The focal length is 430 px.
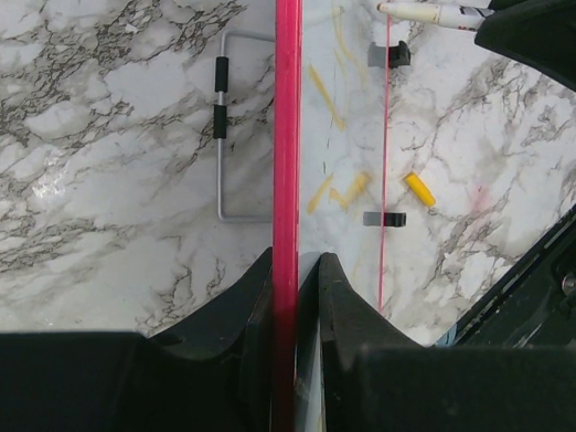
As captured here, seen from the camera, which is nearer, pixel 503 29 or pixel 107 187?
pixel 503 29

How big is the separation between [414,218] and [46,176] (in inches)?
12.63

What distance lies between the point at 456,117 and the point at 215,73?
0.253m

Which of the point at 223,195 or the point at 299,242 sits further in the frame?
the point at 223,195

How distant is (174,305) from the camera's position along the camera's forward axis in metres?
0.348

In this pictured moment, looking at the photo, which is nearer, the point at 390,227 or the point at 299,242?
the point at 299,242

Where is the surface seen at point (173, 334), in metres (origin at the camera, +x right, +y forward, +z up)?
(-0.021, 0.080, -0.022)

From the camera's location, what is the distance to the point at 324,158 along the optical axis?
0.146 m

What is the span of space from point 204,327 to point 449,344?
0.451m

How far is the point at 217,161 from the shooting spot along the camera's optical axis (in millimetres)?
349

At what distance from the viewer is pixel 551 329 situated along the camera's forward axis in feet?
1.712

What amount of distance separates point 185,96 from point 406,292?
27.9 cm

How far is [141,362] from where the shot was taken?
0.041 metres

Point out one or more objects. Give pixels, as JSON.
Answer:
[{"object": "wire stand", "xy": [224, 127]}]

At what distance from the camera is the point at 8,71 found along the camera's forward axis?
0.969 feet

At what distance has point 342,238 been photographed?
0.178 m

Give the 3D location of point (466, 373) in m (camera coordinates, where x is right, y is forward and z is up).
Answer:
(0.014, 0.032, -0.012)

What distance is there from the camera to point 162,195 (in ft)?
1.108
